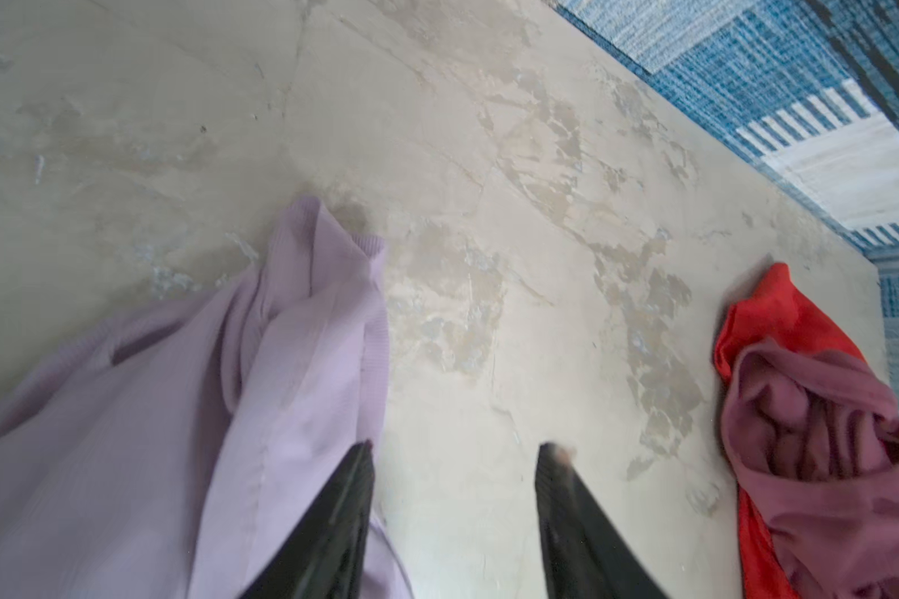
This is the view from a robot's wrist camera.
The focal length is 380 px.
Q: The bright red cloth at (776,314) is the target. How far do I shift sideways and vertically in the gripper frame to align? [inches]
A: 13.1 in right; 5.6 in down.
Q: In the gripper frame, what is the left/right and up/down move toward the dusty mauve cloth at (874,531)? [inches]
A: 12.1 in right; 8.2 in down.
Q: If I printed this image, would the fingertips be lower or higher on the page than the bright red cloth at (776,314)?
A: Lower.
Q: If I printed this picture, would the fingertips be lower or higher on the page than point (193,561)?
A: Higher.
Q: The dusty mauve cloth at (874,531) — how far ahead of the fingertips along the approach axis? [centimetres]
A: 9.7 cm.
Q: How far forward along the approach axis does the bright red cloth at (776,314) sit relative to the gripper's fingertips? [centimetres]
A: 25.4 cm.
